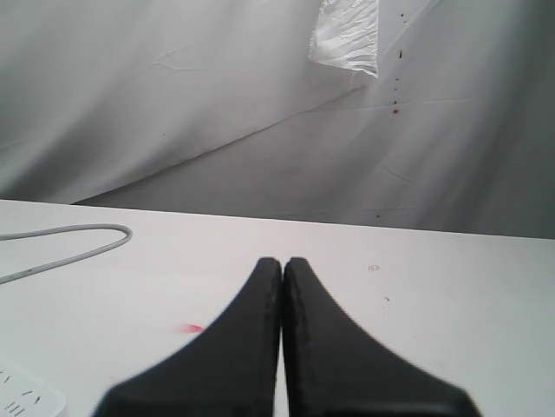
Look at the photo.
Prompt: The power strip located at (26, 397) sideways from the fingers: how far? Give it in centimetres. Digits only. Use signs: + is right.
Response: -19.7

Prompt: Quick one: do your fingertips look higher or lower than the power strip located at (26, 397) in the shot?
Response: higher

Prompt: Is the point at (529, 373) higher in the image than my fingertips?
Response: no

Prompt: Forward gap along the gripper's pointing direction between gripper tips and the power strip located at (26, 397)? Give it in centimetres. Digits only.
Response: 16.3

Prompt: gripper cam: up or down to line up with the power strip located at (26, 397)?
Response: down

